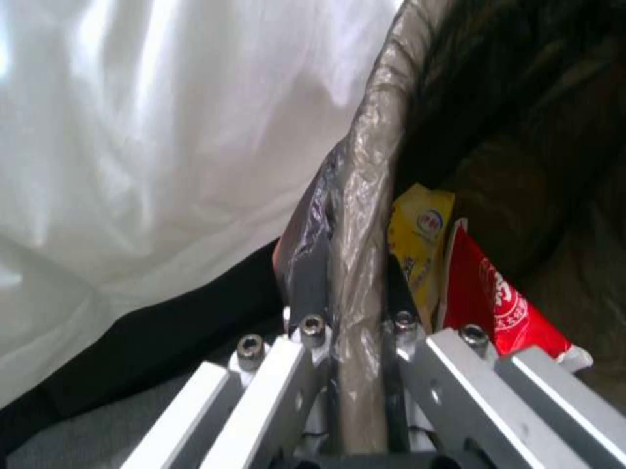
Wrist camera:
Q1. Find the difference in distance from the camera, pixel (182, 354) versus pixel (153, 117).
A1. Measured from the camera, pixel (182, 354) sits behind pixel (153, 117) by 176 mm.

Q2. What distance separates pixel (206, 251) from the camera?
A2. Measured from the camera, pixel (206, 251) is 236 mm away.

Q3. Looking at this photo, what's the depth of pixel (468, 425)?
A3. The range from the camera to pixel (468, 425) is 75 mm.

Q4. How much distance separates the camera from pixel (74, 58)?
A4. The z-distance from the camera to pixel (74, 58) is 140 mm.

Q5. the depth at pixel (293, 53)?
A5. Seen from the camera, pixel (293, 53) lies at a depth of 178 mm.

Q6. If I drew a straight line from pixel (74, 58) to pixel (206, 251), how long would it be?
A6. In the real scene, pixel (74, 58) and pixel (206, 251) are separated by 120 mm, point to point.

